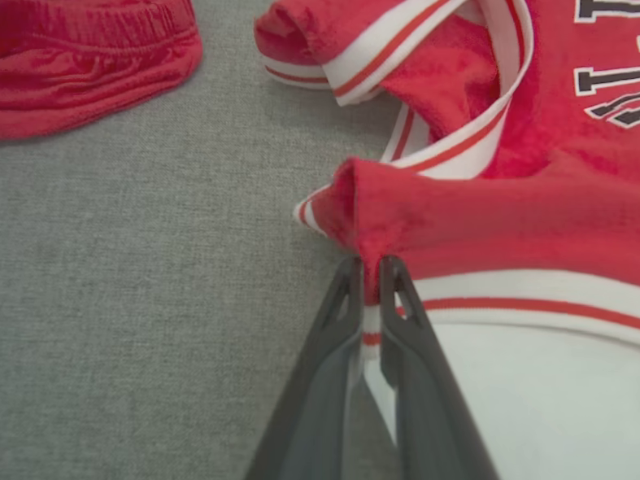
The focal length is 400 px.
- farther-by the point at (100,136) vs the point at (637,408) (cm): 5.6
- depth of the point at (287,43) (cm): 15.3
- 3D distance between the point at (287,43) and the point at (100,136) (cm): 8.6
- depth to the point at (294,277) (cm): 14.9
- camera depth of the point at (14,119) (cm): 16.2
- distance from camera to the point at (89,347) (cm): 13.8
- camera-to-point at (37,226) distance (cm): 15.3
